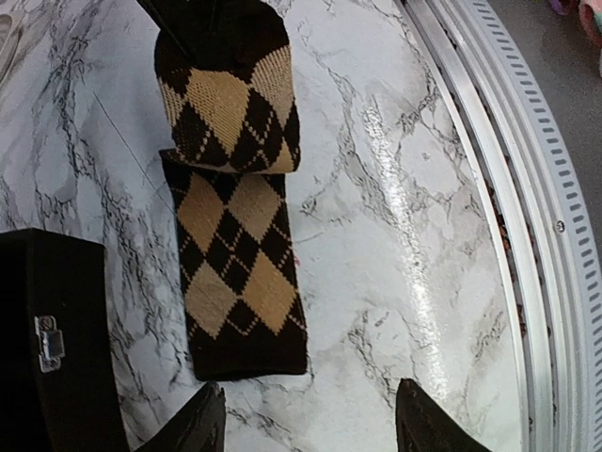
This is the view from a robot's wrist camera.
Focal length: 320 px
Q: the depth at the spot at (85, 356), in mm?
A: About 160 mm from the camera.
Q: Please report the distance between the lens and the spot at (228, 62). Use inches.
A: Somewhere near 5.0 in.
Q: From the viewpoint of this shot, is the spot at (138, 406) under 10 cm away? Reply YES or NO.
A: NO
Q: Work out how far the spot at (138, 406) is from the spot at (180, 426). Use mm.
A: approx 172 mm
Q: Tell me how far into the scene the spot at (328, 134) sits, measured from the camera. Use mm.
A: Close to 220 mm.
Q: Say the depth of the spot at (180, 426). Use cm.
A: The depth is 6.5 cm.
